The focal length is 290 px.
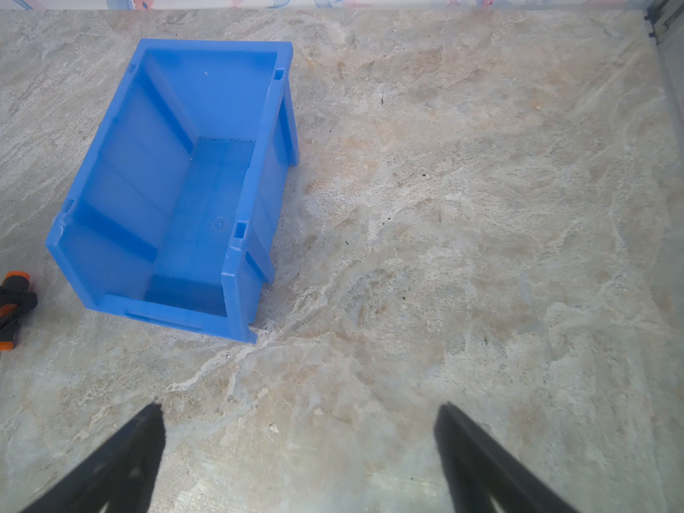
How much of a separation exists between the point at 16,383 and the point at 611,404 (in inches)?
21.96

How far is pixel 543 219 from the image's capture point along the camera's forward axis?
324 millimetres

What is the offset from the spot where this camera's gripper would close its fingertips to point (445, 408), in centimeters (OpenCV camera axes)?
(4.6, -0.5, 0.3)

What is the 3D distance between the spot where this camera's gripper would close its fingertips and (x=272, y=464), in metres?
0.20

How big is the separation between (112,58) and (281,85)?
0.38 m

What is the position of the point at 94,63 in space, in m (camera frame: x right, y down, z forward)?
(-0.383, -0.281, 0.395)

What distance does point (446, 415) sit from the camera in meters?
0.10

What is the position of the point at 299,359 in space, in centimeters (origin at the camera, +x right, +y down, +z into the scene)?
(-4.3, 9.3, 27.4)

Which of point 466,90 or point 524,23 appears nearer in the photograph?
point 466,90

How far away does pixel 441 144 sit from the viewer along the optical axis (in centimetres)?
35.2

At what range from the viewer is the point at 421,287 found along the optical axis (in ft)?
0.98

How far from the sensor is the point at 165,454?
24.4cm

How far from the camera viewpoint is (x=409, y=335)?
0.933 feet

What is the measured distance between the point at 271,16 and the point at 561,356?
1.758 ft

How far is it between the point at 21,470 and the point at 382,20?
645 mm

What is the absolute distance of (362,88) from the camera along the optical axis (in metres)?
0.38

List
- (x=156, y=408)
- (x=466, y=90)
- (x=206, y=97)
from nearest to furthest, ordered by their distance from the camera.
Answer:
(x=156, y=408)
(x=206, y=97)
(x=466, y=90)

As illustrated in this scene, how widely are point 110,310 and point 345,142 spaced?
0.971ft

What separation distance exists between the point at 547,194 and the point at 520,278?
9.5cm

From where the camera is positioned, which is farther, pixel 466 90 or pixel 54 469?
pixel 466 90

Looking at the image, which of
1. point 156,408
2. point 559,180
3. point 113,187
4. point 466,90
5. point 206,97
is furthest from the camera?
point 466,90

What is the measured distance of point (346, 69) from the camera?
0.39 metres

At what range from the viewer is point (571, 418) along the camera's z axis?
0.27 metres

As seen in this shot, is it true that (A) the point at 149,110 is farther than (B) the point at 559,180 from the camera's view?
No

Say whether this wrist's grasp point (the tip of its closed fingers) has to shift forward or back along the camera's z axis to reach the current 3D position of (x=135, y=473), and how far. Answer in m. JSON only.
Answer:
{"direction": "back", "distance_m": 0.023}

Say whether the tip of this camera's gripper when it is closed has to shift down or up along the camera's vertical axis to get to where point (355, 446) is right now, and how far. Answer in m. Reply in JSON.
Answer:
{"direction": "down", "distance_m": 0.104}

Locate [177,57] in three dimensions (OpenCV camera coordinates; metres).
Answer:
(-0.157, -0.179, 0.254)
